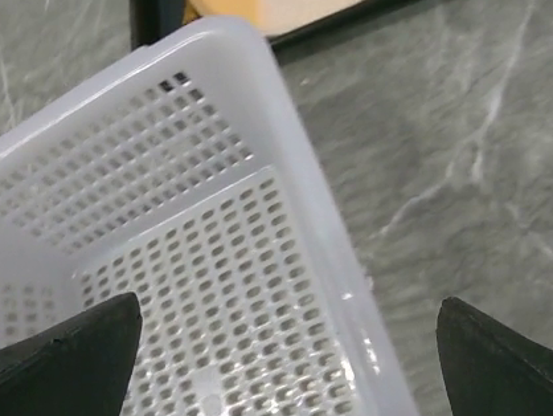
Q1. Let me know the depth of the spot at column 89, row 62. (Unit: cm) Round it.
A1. 48 centimeters

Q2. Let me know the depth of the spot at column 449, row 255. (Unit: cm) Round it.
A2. 29 centimeters

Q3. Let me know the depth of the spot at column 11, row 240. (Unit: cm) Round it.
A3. 36 centimeters

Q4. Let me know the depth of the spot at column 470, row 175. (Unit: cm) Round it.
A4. 30 centimeters

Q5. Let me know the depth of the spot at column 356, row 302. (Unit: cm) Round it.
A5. 20 centimeters

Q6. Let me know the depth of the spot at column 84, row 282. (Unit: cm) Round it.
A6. 39 centimeters

